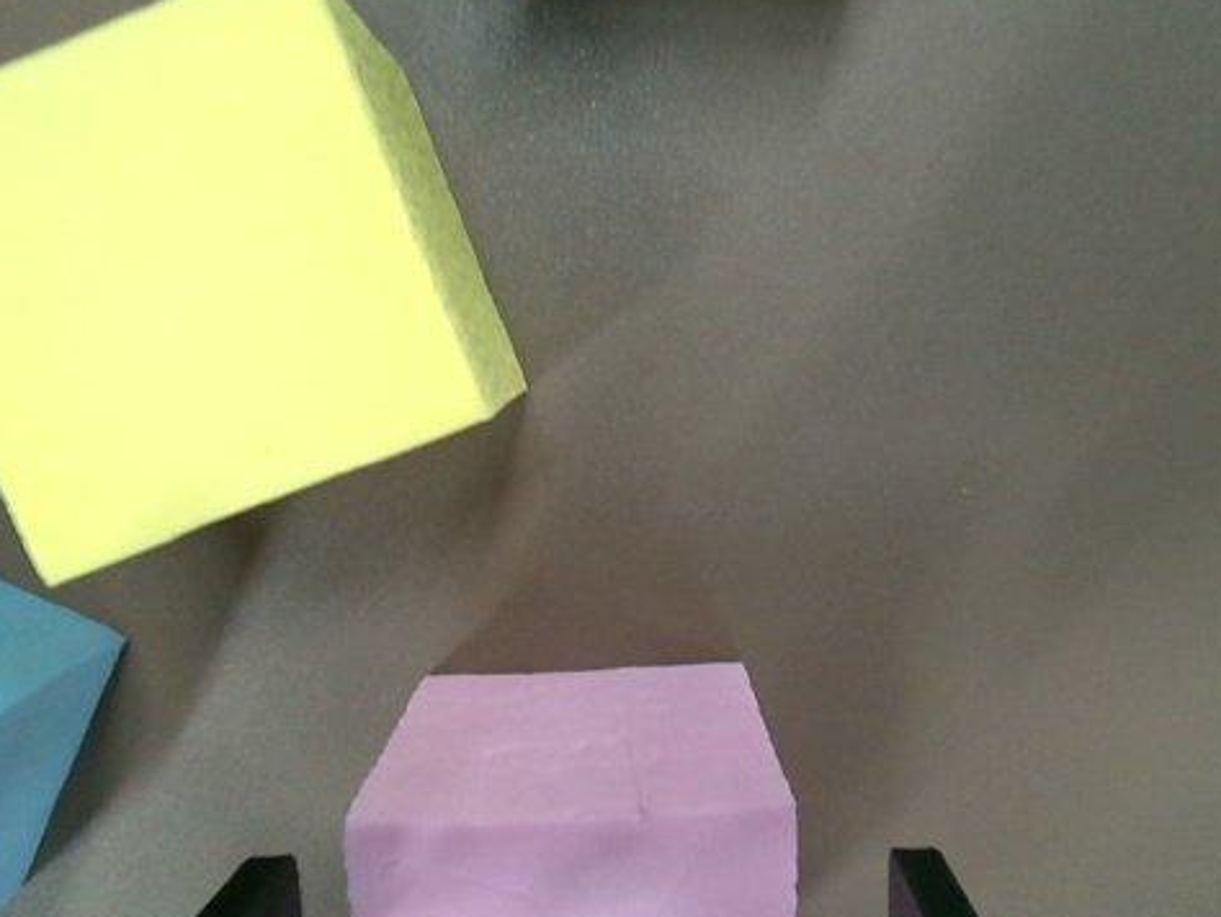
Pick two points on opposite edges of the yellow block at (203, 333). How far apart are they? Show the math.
True size ≈ 5.8 cm
Edge pixels: (84, 34), (270, 498)
Size in the image = √((270 − 84)² + (498 − 34)²) = 500 px
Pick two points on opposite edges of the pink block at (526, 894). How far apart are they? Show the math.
True size ≈ 5.9 cm
Edge pixels: (351, 896), (795, 892)
Size in the image = √((795 − 351)² + (896 − 892)²) = 444 px
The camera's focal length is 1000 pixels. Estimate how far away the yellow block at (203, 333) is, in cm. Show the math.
Distance from the camera = focal length × true size ÷ size in the image = 1000 × 5.8 ÷ 500 = 11.6 cm
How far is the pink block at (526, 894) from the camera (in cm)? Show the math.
Distance from the camera = focal length × true size ÷ size in the image = 1000 × 5.9 ÷ 444 = 13.3 cm
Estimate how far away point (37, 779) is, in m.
0.176
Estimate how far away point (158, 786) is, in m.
0.194
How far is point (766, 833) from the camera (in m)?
0.132
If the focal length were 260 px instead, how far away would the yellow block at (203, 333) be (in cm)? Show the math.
Distance from the camera = focal length × true size ÷ size in the image = 260 × 5.8 ÷ 500 = 3.0 cm
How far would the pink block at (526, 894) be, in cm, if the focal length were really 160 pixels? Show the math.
Distance from the camera = focal length × true size ÷ size in the image = 160 × 5.9 ÷ 444 = 2.1 cm
